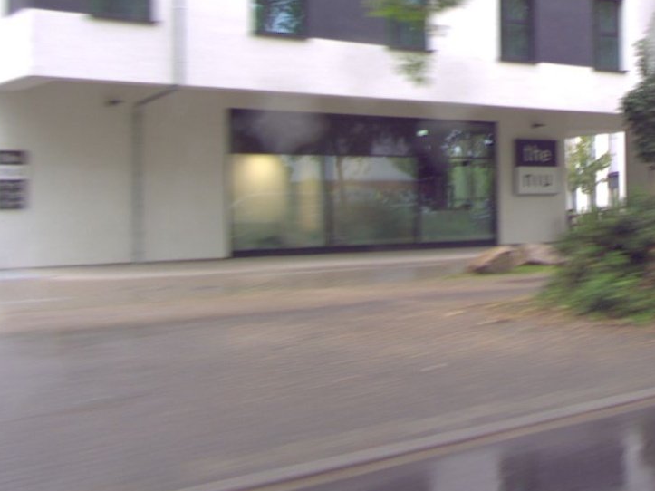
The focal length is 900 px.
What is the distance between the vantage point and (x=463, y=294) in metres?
12.5

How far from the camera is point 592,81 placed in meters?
23.8

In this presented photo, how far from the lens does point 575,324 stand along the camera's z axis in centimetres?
951

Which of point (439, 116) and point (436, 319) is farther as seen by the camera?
point (439, 116)

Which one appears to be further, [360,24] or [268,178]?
[268,178]

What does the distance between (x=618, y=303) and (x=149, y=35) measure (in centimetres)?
1229

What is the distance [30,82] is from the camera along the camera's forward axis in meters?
19.9

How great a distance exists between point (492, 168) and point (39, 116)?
475 inches

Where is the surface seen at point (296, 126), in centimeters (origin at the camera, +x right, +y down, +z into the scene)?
(-72, -295, 2367)

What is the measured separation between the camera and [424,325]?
9.87 metres

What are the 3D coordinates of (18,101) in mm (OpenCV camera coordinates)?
(-6404, -2993, 21034)

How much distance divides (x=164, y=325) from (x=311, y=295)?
3.29m

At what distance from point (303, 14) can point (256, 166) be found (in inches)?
2029

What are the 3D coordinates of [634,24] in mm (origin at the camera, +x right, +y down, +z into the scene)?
(8707, -6092, 24371)

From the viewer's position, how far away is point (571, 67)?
2347cm

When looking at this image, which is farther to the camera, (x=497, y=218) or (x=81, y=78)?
(x=497, y=218)

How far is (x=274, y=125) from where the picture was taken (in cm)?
2343

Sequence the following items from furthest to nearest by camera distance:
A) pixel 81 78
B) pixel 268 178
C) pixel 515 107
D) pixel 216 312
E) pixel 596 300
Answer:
1. pixel 268 178
2. pixel 515 107
3. pixel 81 78
4. pixel 216 312
5. pixel 596 300

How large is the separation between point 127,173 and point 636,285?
1436cm

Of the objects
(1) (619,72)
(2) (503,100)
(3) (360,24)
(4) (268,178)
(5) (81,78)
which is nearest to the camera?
(5) (81,78)

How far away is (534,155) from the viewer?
2633cm

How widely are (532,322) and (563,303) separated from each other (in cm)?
91

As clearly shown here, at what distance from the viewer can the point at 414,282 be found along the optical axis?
589 inches
